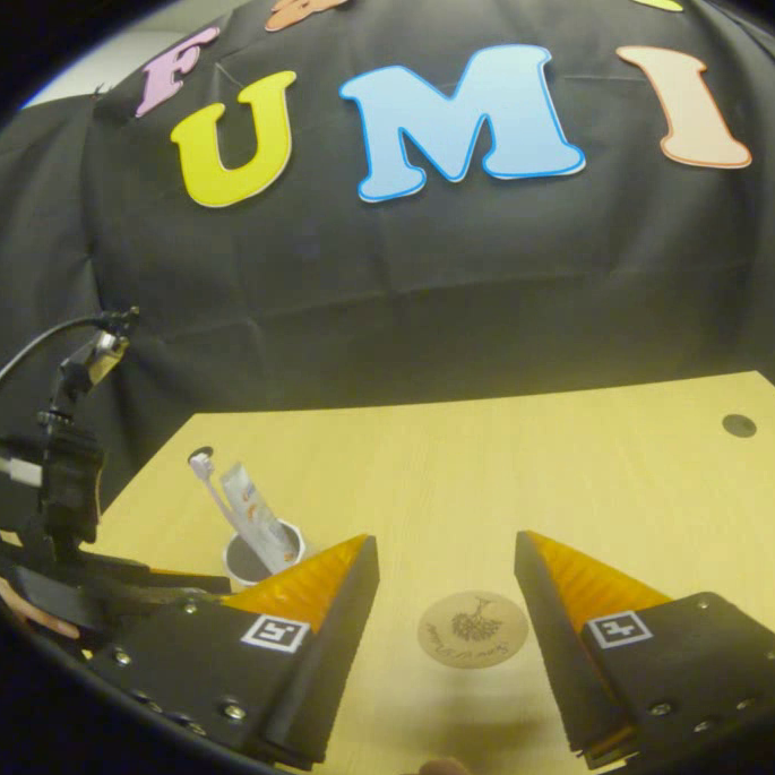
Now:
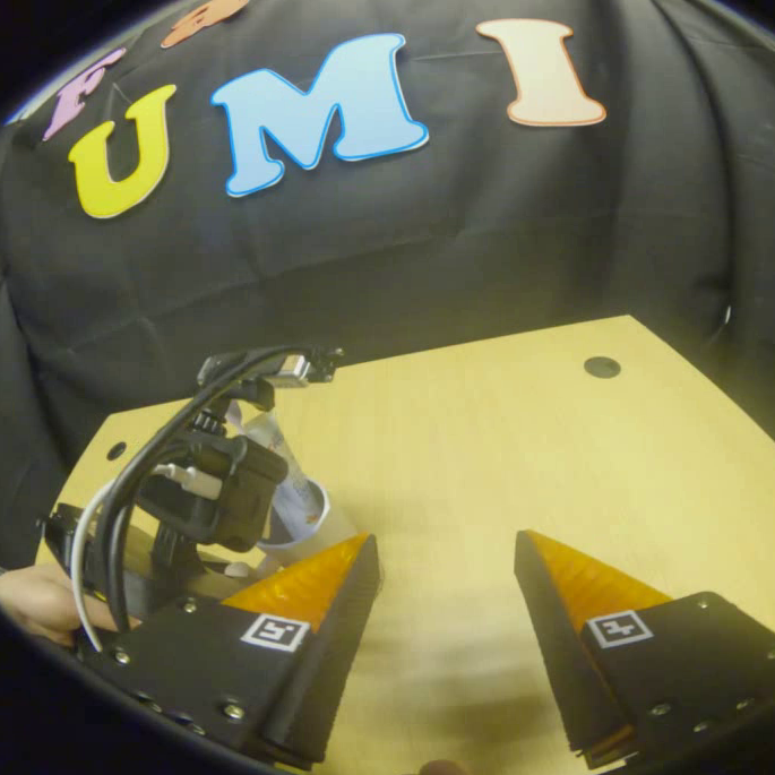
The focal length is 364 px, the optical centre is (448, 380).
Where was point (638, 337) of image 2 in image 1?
[772, 399]
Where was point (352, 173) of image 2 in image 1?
[501, 192]
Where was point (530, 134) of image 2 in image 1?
[682, 172]
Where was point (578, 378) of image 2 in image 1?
[716, 435]
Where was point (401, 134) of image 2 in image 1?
[556, 156]
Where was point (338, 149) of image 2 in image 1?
[488, 164]
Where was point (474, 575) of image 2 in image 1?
hidden
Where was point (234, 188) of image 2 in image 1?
[368, 192]
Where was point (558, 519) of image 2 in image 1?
[701, 584]
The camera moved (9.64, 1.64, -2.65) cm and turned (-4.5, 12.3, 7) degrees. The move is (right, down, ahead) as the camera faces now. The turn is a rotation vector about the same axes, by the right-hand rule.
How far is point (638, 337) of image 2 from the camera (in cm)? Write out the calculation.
Same point in image 1: (772, 399)
Lens distortion: too large to triangulate
Estimated depth ≈ 55.3 cm
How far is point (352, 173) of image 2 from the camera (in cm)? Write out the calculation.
Same point in image 1: (501, 192)
Lens distortion: too large to triangulate
Estimated depth ≈ 49.9 cm
